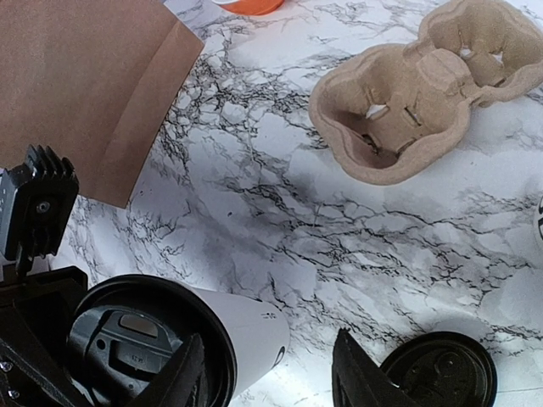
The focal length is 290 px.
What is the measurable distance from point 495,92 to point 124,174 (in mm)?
391

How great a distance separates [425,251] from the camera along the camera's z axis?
19.0 centimetres

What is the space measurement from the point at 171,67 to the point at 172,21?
0.207ft

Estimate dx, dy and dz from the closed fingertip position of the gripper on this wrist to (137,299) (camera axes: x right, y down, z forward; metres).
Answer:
(-0.059, -0.007, 0.025)

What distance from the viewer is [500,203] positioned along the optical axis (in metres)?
0.170

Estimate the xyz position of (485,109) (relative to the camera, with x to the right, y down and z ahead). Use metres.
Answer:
(0.185, -0.077, 0.189)

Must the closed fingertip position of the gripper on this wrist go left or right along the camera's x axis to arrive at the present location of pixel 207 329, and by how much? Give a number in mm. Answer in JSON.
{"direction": "left", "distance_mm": 27}

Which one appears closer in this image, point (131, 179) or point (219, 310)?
point (219, 310)

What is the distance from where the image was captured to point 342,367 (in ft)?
0.265

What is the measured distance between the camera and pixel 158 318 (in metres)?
0.112

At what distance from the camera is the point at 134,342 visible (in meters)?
0.114

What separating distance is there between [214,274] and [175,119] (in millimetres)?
208

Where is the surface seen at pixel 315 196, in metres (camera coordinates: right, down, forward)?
(0.042, -0.004, 0.243)

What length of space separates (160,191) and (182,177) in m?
0.036

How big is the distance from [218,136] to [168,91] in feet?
0.387

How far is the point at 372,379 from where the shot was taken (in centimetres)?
6.3

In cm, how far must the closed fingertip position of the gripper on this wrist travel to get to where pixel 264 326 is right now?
9.3

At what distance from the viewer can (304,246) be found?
0.235 metres

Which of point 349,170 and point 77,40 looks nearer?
point 349,170

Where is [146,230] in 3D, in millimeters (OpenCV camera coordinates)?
(-140, 35, 328)

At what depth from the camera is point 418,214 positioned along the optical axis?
19.9 centimetres

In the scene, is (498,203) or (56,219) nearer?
(56,219)

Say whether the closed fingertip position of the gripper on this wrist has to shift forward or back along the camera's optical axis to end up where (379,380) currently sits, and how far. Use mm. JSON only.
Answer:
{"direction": "back", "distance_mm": 31}

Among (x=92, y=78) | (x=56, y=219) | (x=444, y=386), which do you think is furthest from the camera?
(x=92, y=78)

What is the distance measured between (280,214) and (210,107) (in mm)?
165

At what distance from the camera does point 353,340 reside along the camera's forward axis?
8.4 centimetres

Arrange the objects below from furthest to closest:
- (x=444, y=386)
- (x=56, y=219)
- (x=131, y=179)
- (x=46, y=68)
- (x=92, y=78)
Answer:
1. (x=131, y=179)
2. (x=92, y=78)
3. (x=46, y=68)
4. (x=444, y=386)
5. (x=56, y=219)
